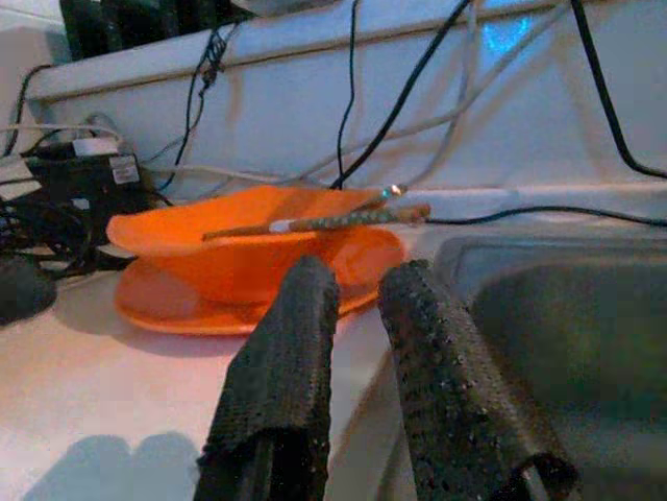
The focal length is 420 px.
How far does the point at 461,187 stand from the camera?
0.444 meters

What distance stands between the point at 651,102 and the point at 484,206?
162 mm

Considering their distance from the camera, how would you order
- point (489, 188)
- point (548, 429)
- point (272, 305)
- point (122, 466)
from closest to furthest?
1. point (548, 429)
2. point (272, 305)
3. point (122, 466)
4. point (489, 188)

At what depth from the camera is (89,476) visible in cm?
15.8

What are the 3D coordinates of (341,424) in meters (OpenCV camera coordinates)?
(0.003, 0.075, 0.172)

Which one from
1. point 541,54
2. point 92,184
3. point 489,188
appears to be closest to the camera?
point 541,54

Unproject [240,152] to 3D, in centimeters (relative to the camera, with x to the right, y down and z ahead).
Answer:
(-11.8, -11.5, 52.7)

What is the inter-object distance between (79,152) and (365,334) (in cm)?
48.4

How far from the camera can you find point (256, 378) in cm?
6.4

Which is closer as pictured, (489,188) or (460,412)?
(460,412)

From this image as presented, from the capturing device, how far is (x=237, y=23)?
18.42 inches

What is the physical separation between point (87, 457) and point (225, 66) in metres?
0.448

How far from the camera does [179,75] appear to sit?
53.4 cm

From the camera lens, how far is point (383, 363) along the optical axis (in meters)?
0.213

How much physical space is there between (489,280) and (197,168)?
407 millimetres

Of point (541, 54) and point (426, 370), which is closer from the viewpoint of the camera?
point (426, 370)

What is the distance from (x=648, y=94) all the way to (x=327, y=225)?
1.028 ft

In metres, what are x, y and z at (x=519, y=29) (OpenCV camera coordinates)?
(0.166, -0.190, 0.366)

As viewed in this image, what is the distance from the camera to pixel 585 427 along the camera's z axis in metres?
0.337

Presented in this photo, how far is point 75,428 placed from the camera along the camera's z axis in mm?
187

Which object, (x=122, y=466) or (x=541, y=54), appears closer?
(x=122, y=466)

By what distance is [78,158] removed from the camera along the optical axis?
52.7 cm

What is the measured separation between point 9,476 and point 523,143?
439 millimetres
